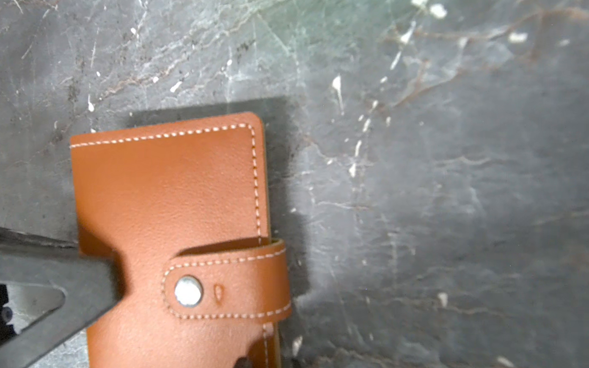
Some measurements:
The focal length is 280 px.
distance from camera to the spot at pixel x=320, y=82?
Answer:
0.100 m
How far does the spot at pixel x=185, y=272 lie from the point of view of this shot?
Answer:
0.086 m
Quick sanity check: the spot at pixel x=276, y=315 more than 0.039 m out from the camera? Return a boolean.
Answer:
true
